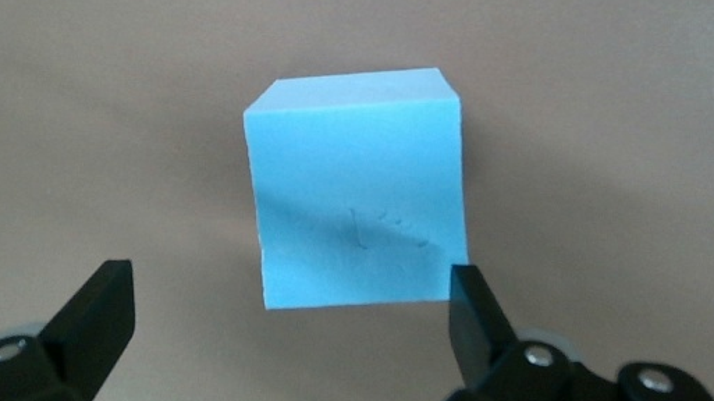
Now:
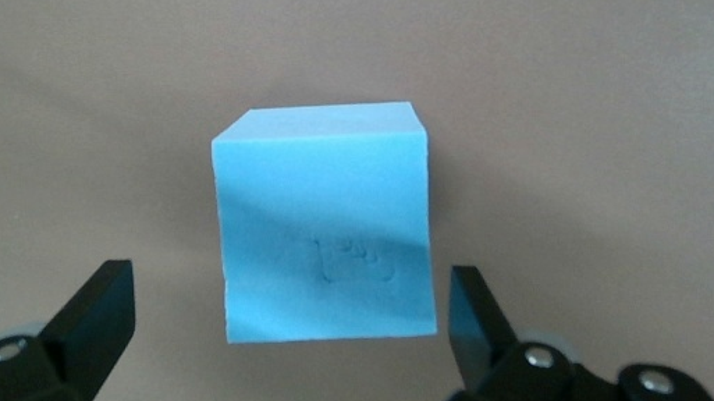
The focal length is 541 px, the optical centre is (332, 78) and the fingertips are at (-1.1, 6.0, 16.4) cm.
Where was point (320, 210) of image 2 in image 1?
[354, 178]
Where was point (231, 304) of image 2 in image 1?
[268, 271]
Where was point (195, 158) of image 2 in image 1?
[220, 128]
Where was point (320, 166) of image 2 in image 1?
[351, 134]
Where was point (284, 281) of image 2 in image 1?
[320, 248]
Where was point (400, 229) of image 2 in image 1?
[434, 195]
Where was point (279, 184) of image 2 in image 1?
[310, 153]
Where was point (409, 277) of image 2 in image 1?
[444, 243]
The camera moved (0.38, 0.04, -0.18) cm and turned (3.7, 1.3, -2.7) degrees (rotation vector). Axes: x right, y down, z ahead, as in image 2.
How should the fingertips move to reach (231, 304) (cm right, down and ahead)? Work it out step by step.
In image 1: (268, 271)
Lens distortion: small
Without the rotation = (268, 271) rotated by (-3.7, -1.3, 2.7) degrees = (244, 308)
Shift in x = 244 - 231 = 13 px
Pixels from centre = 244 - 332 = -88 px
Depth = (focal length · move right - pixels from centre · move ahead) / shift = (541 · 0.38 - (-88) · (-0.18)) / 13 = (205.58 - 15.84) / 13 = 189.74 / 13 = 14.6 cm
Right of the camera = (x - centre x) · depth / focal length = (231 - 332) · 14.6 / 541 = -2.7 cm
Down from the camera = (y - centre y) · depth / focal length = (304 - 78) · 14.6 / 541 = 6.1 cm
Offset = (right, down, depth) - fingertips = (-2.7, 6.1, 14.6) - (-1.1, 6.0, 16.4) = (-1.6, 0.1, -1.8) cm
Is that point where the fingertips would close? yes
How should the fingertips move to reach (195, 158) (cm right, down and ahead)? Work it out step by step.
In image 1: (220, 128)
Lens distortion: small
Without the rotation = (220, 128) rotated by (-3.7, -1.3, 2.7) degrees = (203, 158)
Shift in x = 203 - 195 = 8 px, too small to triangulate
Depth ≈ 20.8 cm
Right of the camera = (x - centre x) · depth / focal length = (195 - 332) · 20.8 / 541 = -5.3 cm
Down from the camera = (y - centre y) · depth / focal length = (158 - 78) · 20.8 / 541 = 3.1 cm
Offset = (right, down, depth) - fingertips = (-5.3, 3.1, 20.8) - (-1.1, 6.0, 16.4) = (-4.2, -2.9, 4.4) cm
Is that point where the fingertips would close? no
